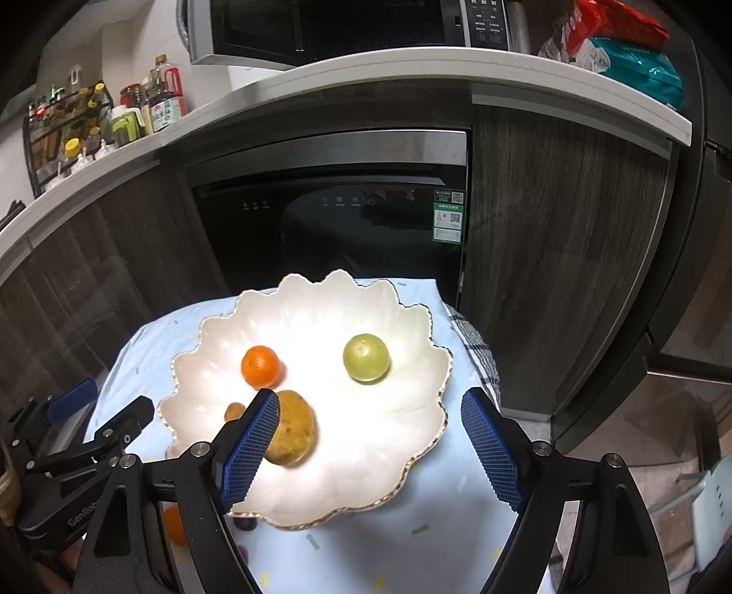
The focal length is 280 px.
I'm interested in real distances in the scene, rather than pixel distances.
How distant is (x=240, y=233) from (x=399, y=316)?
45.1 centimetres

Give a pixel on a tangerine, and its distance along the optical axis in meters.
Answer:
(261, 366), 0.277 meters

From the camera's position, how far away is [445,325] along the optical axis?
33.7 centimetres

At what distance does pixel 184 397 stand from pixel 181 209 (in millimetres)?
533

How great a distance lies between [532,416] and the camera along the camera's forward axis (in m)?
0.635

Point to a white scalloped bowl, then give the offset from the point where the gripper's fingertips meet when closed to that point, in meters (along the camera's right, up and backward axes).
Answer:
(389, 434), offset (0.016, -0.072, -0.108)

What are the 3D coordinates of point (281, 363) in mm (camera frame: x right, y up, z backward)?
(-106, -58, -321)

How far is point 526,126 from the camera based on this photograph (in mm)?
258

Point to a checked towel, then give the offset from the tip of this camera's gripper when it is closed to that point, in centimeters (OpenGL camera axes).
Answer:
(481, 361), offset (12.6, -1.7, -17.3)

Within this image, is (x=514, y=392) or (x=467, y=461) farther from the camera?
(x=514, y=392)

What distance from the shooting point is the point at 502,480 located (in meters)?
0.071

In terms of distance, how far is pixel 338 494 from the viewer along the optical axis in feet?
0.627

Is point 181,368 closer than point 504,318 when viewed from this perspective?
Yes

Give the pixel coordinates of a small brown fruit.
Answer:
(234, 411)

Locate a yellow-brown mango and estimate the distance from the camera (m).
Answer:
(293, 432), 0.221 m

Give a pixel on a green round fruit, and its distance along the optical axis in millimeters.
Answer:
[366,363], 269 millimeters

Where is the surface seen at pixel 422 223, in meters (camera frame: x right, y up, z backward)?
(0.080, 0.141, -0.412)

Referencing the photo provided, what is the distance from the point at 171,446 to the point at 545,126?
21.14 inches

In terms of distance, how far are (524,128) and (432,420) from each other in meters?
0.357

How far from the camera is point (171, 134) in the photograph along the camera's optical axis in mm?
389

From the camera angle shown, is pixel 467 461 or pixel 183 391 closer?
pixel 467 461

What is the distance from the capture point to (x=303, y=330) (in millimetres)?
340

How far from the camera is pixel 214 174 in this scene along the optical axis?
46.8cm
